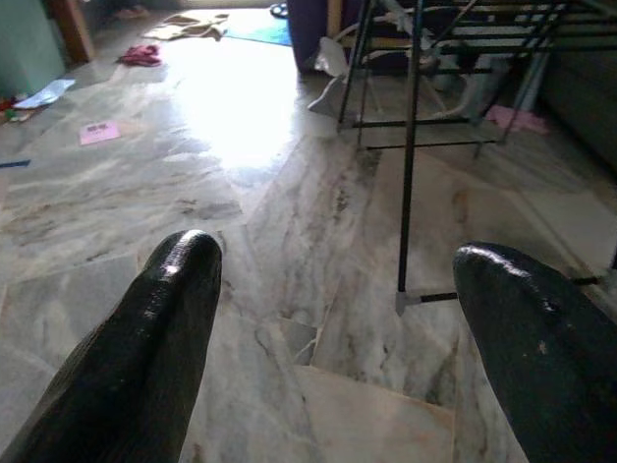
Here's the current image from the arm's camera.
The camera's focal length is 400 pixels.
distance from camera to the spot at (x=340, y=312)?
94.0 cm.
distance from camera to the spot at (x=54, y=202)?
118.1 cm.
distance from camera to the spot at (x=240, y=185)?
125.0 cm.
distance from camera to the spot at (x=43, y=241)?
107.2 cm.
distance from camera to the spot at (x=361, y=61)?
116.3 cm.
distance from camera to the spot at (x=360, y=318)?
92.7 cm.
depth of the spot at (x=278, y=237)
109.9 cm.
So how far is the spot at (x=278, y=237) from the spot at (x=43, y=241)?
62.8 cm.
